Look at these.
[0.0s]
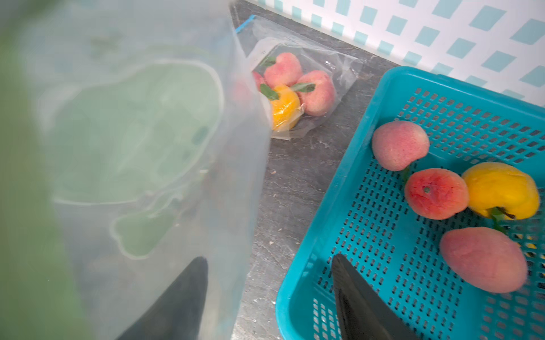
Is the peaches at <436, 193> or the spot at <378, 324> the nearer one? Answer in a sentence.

The spot at <378, 324> is in front.

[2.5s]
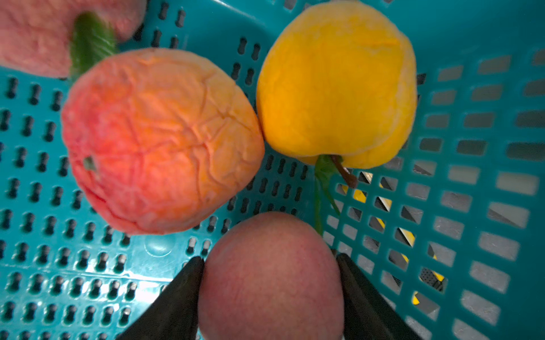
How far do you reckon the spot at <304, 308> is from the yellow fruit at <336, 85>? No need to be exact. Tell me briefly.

Estimated: 7 cm.

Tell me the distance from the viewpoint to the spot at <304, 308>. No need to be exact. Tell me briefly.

Maybe 7 cm.

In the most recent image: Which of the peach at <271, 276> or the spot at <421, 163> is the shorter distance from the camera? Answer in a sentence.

The peach at <271, 276> is closer to the camera.

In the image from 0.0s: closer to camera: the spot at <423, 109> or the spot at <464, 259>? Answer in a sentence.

That would be the spot at <464, 259>.

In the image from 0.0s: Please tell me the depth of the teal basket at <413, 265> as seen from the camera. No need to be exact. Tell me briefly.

28 cm or so.

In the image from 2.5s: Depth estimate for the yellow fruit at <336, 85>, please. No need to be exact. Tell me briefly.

Depth: 7 cm.

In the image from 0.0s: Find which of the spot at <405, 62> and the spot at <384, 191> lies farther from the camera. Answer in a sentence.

The spot at <405, 62> is the more distant one.

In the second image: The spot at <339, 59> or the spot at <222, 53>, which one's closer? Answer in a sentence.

That would be the spot at <339, 59>.

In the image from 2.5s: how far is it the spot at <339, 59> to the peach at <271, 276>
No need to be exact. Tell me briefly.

8 cm or so.

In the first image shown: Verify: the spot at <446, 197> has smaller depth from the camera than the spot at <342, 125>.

Yes.

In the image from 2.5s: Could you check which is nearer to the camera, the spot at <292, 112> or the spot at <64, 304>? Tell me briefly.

The spot at <292, 112>, by the look of it.

